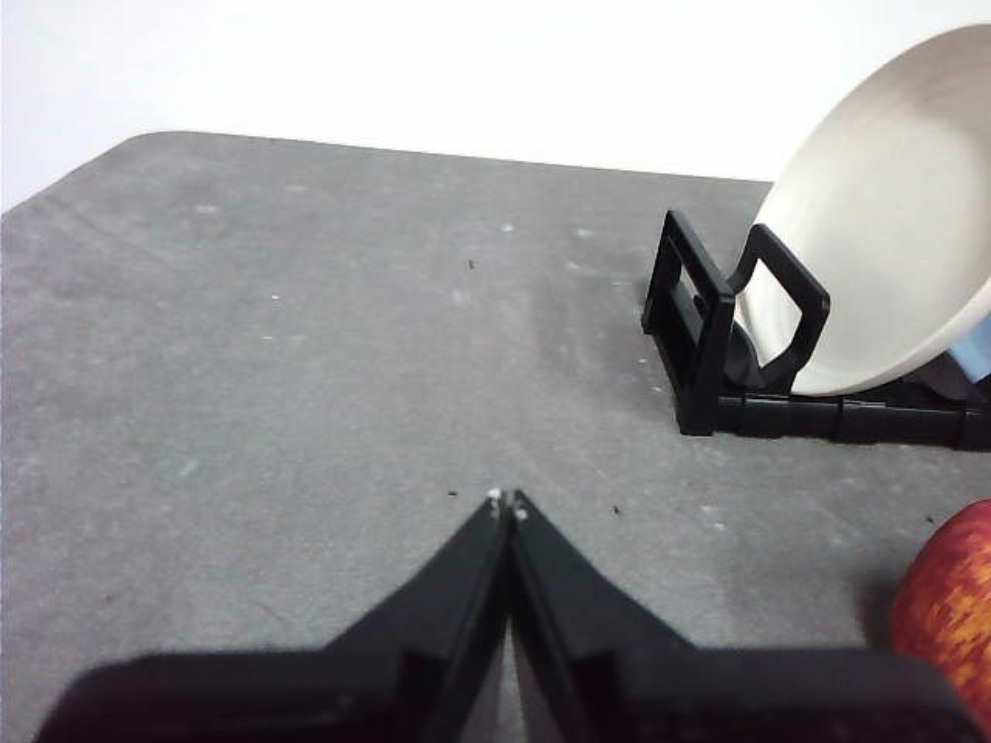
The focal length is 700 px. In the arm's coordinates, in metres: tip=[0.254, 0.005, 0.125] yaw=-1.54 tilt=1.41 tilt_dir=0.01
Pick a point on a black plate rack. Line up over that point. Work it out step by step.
Black plate rack: pixel (713, 333)
Going straight down, the gripper lands: below the picture
Offset right in the picture ≈ 0.105 m
Offset up in the picture ≈ 0.203 m
Picture right, in the arm's axes = (cos(yaw), sin(yaw)) = (cos(-1.54), sin(-1.54)) = (0.031, -1.000)
Picture up, in the arm's axes = (-sin(yaw), cos(yaw)) = (1.000, 0.031)
Move = offset right × picture right + offset up × picture up = 0.105 × (0.031, -1.000) + 0.203 × (1.000, 0.031) = (0.206, -0.099) m
Goal = tip + move = (0.254, 0.005) + (0.206, -0.099) = (0.460, -0.094) m
Distance to move = √(0.206² + (-0.099)²) = 0.229 m
Already lined up (within 0.02 m)? 0.229 ≥ 0.02, so no
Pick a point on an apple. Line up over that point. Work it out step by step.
Apple: pixel (948, 612)
Going straight down, the gripper lands: below the picture
Offset right in the picture ≈ 0.138 m
Offset up in the picture ≈ 0.046 m
Picture right, in the arm's axes = (cos(yaw), sin(yaw)) = (cos(-1.54), sin(-1.54)) = (0.031, -1.000)
Picture up, in the arm's axes = (-sin(yaw), cos(yaw)) = (1.000, 0.031)
Move = offset right × picture right + offset up × picture up = 0.138 × (0.031, -1.000) + 0.046 × (1.000, 0.031) = (0.050, -0.137) m
Goal = tip + move = (0.254, 0.005) + (0.050, -0.137) = (0.304, -0.132) m
Distance to move = √(0.050² + (-0.137)²) = 0.146 m
Already lined up (within 0.02 m)? 0.146 ≥ 0.02, so no
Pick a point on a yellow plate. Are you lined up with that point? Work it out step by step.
Yellow plate: pixel (892, 234)
Going straight down, the gripper lands: below the picture
Offset right in the picture ≈ 0.212 m
Offset up in the picture ≈ 0.269 m
Picture right, in the arm's axes = (cos(yaw), sin(yaw)) = (cos(-1.54), sin(-1.54)) = (0.031, -1.000)
Picture up, in the arm's axes = (-sin(yaw), cos(yaw)) = (1.000, 0.031)
Move = offset right × picture right + offset up × picture up = 0.212 × (0.031, -1.000) + 0.269 × (1.000, 0.031) = (0.276, -0.204) m
Goal = tip + move = (0.254, 0.005) + (0.276, -0.204) = (0.530, -0.199) m
Distance to move = √(0.276² + (-0.204)²) = 0.343 m
Lined up (within 0.02 m)? 0.343 ≥ 0.02, so no
